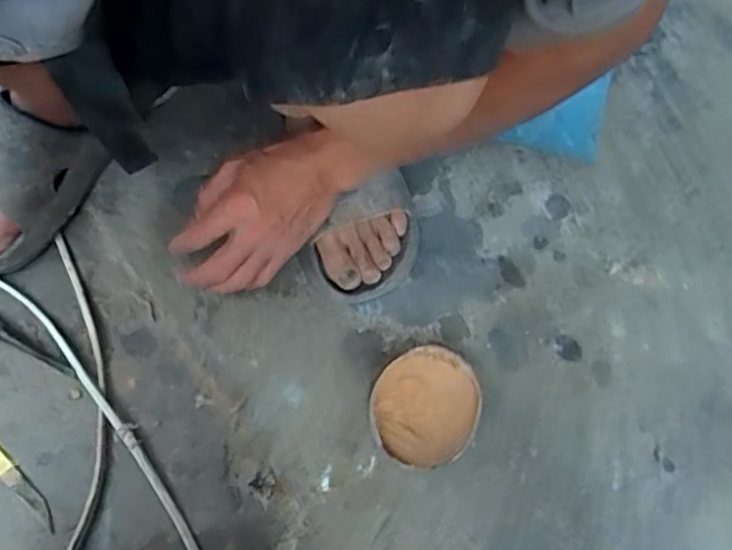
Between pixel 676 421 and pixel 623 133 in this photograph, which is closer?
pixel 676 421

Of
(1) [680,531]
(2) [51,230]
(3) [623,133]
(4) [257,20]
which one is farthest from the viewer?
(3) [623,133]

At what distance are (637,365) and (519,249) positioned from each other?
0.15 m

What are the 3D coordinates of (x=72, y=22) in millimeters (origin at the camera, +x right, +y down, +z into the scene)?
(-107, -92, 229)

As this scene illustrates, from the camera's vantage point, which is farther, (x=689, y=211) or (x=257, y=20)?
(x=689, y=211)

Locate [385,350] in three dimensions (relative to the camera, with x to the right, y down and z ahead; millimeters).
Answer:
(17, 68, 565)

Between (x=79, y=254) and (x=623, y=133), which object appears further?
(x=623, y=133)

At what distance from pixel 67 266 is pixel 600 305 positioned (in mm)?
502

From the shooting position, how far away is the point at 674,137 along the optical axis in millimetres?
657

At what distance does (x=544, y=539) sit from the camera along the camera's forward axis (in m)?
0.51

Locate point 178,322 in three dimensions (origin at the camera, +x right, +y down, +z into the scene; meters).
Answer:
(-0.173, 0.044, 0.570)

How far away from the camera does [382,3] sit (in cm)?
18.6

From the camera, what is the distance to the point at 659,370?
0.56 metres

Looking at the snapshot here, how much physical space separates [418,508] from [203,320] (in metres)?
0.25

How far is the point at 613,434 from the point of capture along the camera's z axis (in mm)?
541

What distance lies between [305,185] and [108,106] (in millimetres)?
156

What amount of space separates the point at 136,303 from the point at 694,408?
0.51m

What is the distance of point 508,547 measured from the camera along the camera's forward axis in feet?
1.66

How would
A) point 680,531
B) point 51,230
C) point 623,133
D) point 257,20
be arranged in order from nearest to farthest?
point 257,20 < point 680,531 < point 51,230 < point 623,133

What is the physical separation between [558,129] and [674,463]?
337mm

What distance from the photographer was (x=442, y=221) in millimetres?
615

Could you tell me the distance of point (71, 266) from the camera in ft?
1.92

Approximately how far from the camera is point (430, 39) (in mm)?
199
